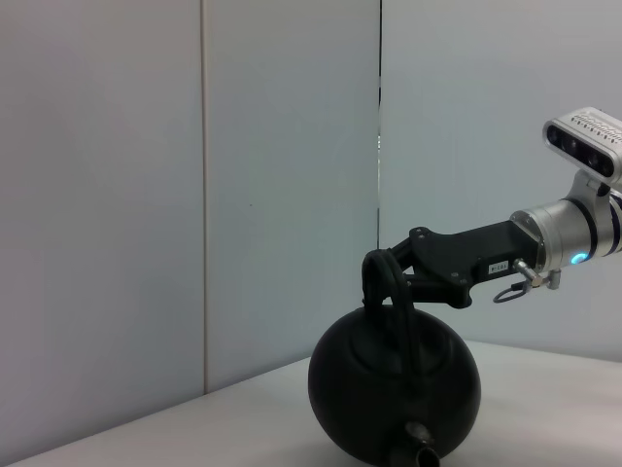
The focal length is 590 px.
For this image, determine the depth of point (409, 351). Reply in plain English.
The depth of point (409, 351) is 0.407 m.
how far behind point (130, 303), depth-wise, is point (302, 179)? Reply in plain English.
Along the viewing axis, point (302, 179) lies beyond point (130, 303) by 0.216 m.
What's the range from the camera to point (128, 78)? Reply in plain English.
The camera sees point (128, 78) at a depth of 0.559 m.
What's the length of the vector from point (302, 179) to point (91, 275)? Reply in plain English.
Between point (302, 179) and point (91, 275), the distance is 0.334 m.
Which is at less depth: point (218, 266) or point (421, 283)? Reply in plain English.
Between point (421, 283) and point (218, 266), the nearer to the camera turns out to be point (421, 283).
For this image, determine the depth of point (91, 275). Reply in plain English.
Point (91, 275) lies at roughly 0.538 m from the camera.
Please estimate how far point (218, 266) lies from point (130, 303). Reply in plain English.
Straight-line distance, point (218, 266) to point (130, 303): 0.121 m.
